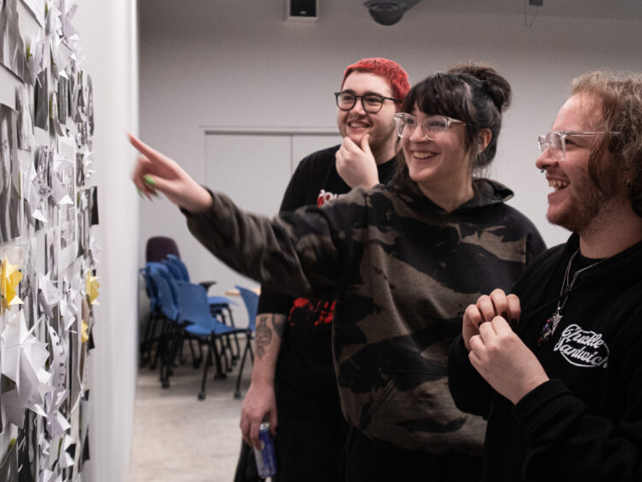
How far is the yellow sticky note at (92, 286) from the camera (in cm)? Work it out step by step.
Opposite edges: (92, 272), (92, 304)
True size ~ 6.6 cm
Size in pixels = 304 - 272 = 32 px
Focal length ~ 750 px
Depth = focal length * true size / size in pixels = 750 * 6.6 / 32 = 154.7 cm
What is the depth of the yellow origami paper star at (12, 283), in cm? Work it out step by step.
Opposite edges: (6, 258), (6, 309)
True size ~ 4.9 cm
Size in pixels = 309 - 258 = 51 px
Depth = focal length * true size / size in pixels = 750 * 4.9 / 51 = 72.1 cm
